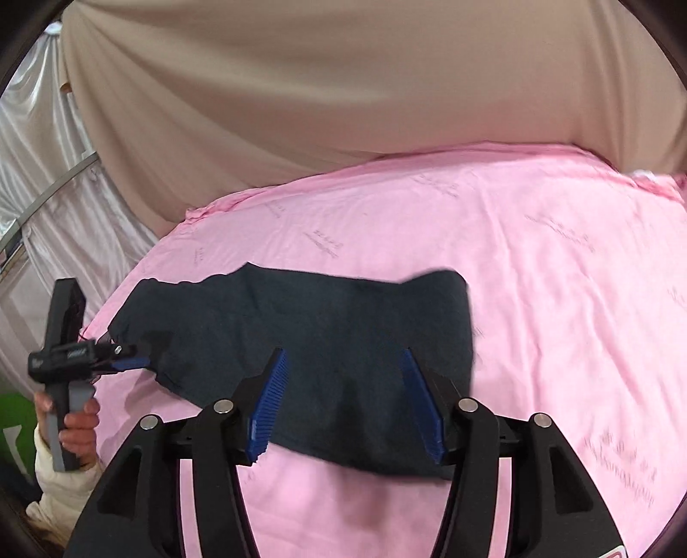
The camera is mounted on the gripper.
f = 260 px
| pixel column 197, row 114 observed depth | 0.42 m |
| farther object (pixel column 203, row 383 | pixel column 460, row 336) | pixel column 203, row 383 |
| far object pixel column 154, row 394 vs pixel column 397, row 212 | pixel column 397, row 212 |
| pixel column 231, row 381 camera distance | 0.24 m |
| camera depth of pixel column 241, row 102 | 0.39 m |
